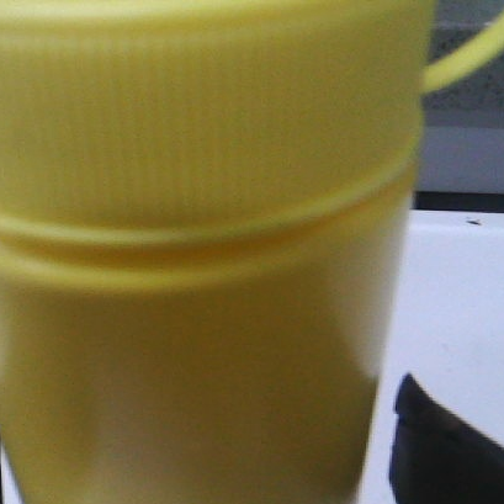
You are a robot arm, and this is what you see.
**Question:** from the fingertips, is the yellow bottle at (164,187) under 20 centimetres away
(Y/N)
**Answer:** Y.

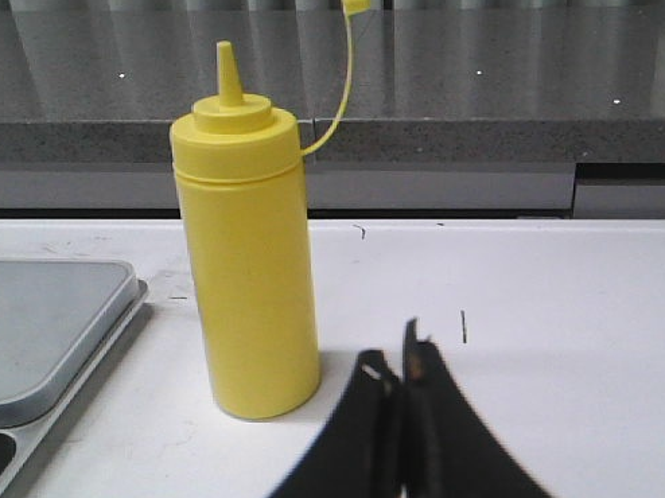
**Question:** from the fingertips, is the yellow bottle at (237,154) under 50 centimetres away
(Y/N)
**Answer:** Y.

